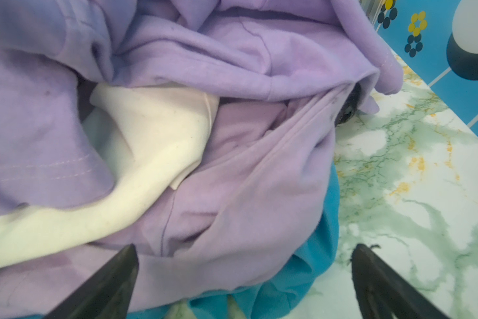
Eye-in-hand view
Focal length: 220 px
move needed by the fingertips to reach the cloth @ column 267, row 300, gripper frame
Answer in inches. Right by 0.6 inches, down by 2.2 inches and forward by 0.5 inches
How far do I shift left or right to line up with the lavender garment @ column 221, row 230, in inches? Left by 0.3 inches
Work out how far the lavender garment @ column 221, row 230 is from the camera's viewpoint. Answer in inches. 3.9 inches
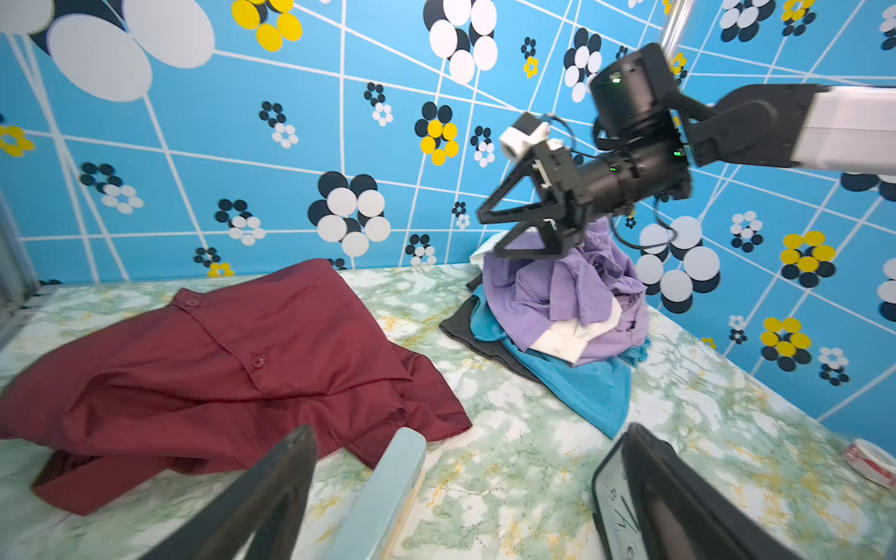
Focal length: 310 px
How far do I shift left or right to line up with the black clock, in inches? Right by 1.9 inches
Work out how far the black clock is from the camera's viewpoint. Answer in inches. 3.0 inches
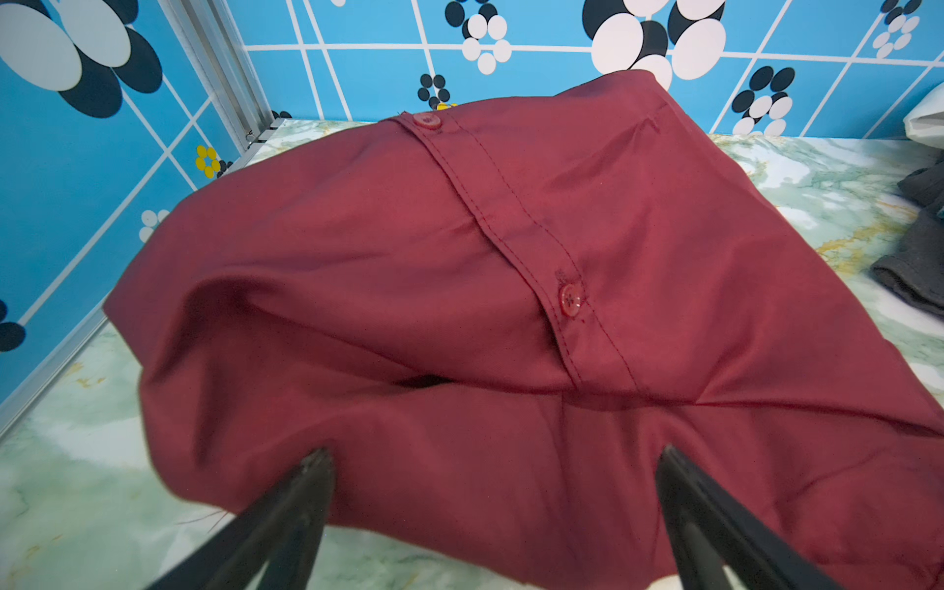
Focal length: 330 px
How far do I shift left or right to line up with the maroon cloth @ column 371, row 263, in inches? Left by 1.5 inches
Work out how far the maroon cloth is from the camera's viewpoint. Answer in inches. 4.2 inches
